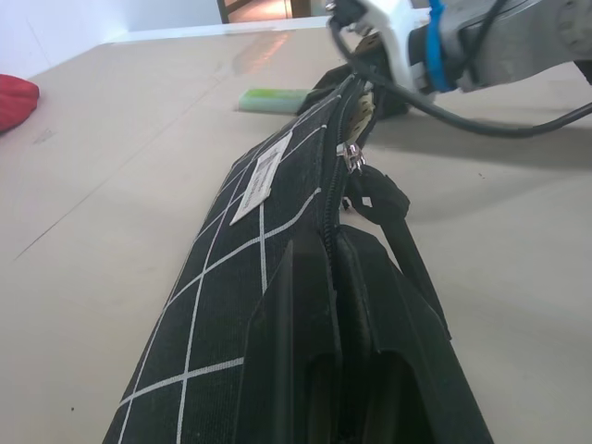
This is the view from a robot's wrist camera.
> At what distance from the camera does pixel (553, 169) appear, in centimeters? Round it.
around 24 centimeters
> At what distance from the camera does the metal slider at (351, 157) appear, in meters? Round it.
around 0.13 meters
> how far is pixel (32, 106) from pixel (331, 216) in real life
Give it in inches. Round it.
around 22 inches
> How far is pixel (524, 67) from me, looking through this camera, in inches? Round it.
around 9 inches
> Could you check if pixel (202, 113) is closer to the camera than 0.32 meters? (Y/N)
N
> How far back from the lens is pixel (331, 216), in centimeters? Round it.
around 11 centimeters
